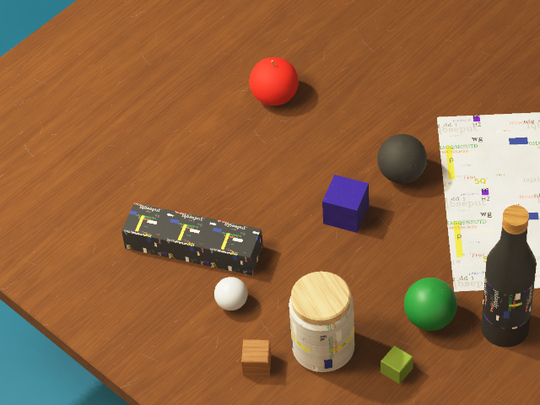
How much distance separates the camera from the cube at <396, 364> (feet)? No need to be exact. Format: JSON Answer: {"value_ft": 7}
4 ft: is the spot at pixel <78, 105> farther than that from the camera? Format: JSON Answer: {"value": true}
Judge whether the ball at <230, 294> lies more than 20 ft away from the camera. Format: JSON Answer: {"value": false}
